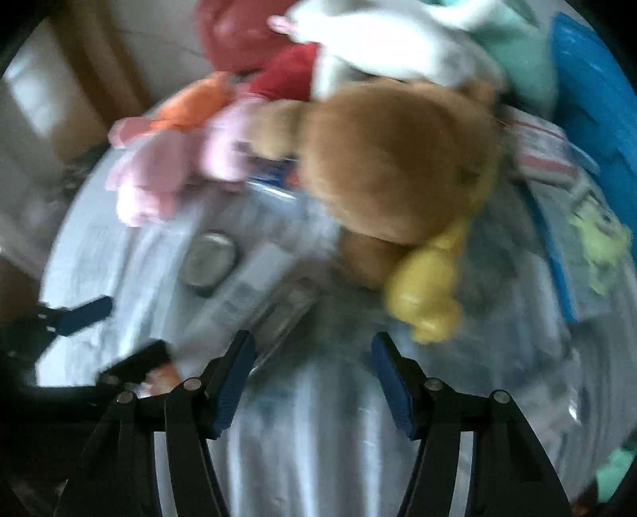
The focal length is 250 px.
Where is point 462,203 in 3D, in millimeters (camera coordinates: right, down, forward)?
(106, -48, 147)

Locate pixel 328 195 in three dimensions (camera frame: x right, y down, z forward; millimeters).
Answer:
(9, -45, 139)

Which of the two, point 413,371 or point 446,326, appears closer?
point 413,371

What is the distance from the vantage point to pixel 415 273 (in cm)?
13.8

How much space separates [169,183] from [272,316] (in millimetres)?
154

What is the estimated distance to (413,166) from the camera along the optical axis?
11.7cm

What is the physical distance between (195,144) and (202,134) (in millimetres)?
11

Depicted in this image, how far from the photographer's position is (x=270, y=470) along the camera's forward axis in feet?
0.420

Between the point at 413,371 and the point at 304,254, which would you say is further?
the point at 304,254

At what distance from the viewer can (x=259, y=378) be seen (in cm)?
15.7

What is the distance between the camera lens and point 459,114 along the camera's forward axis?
0.416ft

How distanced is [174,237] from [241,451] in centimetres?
20.1

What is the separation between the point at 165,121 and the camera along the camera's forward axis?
18.3 centimetres

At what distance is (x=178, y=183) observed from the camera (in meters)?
0.192

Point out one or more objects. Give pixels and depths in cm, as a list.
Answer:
- yellow toy (426, 294): 12.9 cm
- bear (393, 167): 11.6 cm

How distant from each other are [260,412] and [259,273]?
0.096 meters

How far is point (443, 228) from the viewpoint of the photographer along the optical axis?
0.477 ft

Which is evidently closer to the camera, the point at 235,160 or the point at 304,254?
the point at 235,160
